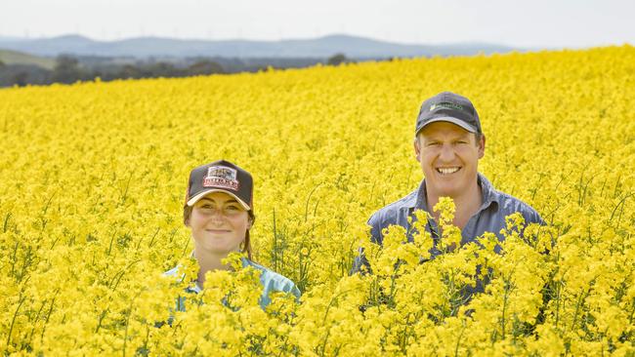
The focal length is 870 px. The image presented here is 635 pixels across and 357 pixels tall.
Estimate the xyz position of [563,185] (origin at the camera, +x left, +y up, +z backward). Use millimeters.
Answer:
(-2353, -70, -8297)

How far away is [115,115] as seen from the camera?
2255 cm

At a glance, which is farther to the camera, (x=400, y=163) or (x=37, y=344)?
(x=400, y=163)

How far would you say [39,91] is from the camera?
110 ft

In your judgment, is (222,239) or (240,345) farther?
(222,239)

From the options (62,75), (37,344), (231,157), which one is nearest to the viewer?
(37,344)

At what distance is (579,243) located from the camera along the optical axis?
590cm

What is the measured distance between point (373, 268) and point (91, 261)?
6.83 feet

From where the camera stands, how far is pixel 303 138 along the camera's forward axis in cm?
1395

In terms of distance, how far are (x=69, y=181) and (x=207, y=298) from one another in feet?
22.7

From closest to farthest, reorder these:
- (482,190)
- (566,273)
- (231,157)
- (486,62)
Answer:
1. (566,273)
2. (482,190)
3. (231,157)
4. (486,62)

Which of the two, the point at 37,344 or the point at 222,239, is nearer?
the point at 37,344

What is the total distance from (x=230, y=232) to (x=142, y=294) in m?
1.64

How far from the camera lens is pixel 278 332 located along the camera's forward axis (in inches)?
170

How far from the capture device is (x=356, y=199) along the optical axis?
8.59 meters

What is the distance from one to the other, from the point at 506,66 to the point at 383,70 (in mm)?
4684

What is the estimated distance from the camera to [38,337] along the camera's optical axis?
4.04 m

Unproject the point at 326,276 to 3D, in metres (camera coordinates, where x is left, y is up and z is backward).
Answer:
(-0.07, -0.72, -6.32)

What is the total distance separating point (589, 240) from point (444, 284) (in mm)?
1504

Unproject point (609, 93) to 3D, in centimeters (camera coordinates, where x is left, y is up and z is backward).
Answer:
(-605, 177, -1797)

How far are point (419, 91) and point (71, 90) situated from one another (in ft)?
53.6

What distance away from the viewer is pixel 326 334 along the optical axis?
429 cm

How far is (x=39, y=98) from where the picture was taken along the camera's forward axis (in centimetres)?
2944
